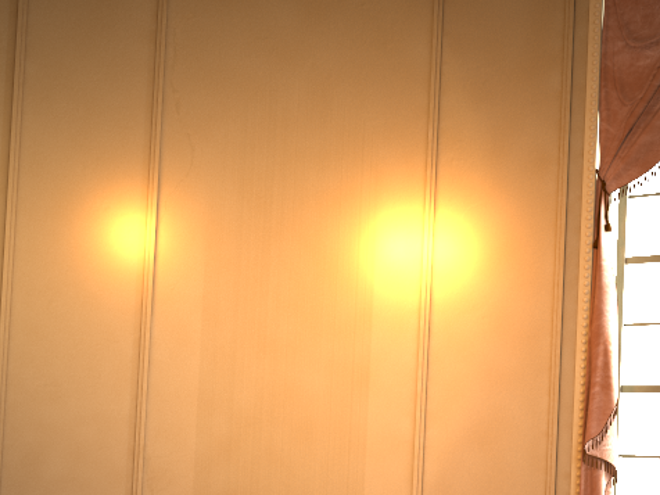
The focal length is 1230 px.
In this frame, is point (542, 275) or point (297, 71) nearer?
point (542, 275)

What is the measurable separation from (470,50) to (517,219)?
88 centimetres

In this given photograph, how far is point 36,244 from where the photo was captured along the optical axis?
19.8 feet

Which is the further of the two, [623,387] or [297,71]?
[297,71]

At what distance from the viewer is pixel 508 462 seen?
5.75 metres

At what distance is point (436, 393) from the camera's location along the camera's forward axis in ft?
19.4

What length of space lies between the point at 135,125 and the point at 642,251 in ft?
8.38

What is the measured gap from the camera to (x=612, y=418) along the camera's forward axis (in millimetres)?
5537

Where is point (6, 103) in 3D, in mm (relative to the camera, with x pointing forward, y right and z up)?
(6096, -1542, 674)

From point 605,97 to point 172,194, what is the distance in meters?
2.15

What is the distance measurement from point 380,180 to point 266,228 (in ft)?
2.00

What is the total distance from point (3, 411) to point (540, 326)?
258 centimetres

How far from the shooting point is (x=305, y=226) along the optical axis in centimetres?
620

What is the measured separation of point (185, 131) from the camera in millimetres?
6274

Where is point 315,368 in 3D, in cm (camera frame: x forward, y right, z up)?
(607, -7, -60)

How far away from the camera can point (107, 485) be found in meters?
5.93

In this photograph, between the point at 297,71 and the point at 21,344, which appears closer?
the point at 21,344

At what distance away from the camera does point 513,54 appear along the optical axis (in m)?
6.11

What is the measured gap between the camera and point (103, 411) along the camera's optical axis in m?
5.99

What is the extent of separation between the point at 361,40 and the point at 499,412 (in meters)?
1.99

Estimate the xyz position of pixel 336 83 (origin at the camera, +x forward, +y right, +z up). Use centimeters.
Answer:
(631, 3, 81)
